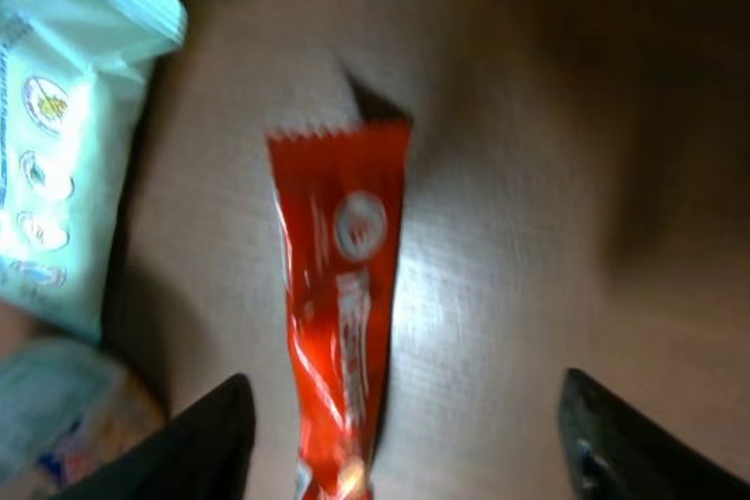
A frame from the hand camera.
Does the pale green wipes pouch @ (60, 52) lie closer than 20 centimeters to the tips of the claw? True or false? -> True
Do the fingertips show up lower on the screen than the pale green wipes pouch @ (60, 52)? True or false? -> True
